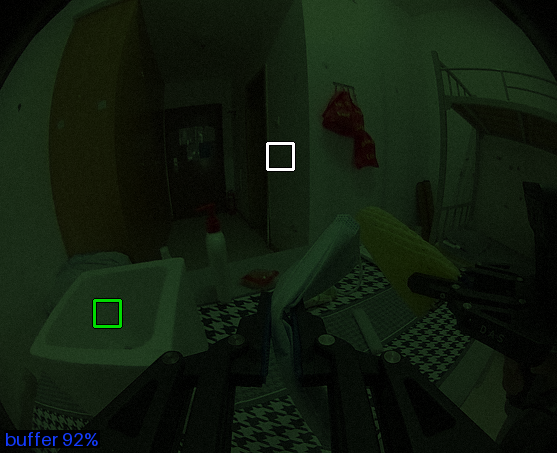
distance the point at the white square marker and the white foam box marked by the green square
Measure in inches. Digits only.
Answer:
70.4
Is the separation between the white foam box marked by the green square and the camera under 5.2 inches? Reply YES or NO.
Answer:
NO.
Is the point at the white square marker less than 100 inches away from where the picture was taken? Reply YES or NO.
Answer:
YES.
